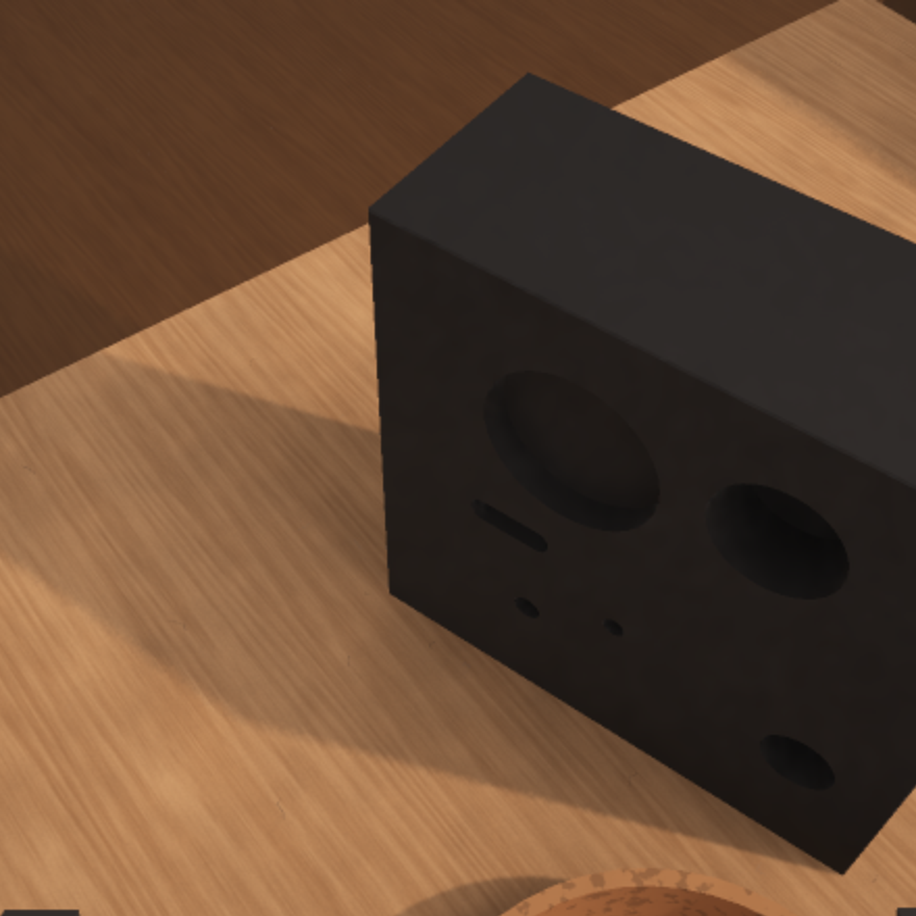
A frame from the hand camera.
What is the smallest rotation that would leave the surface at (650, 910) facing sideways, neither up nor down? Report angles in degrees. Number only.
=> 5
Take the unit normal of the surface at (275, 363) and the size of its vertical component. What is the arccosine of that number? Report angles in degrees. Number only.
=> 0
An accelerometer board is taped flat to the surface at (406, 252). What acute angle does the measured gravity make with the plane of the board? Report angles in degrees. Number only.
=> 0
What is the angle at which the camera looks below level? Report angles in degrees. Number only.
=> 52
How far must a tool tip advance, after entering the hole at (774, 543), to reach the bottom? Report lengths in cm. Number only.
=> 2
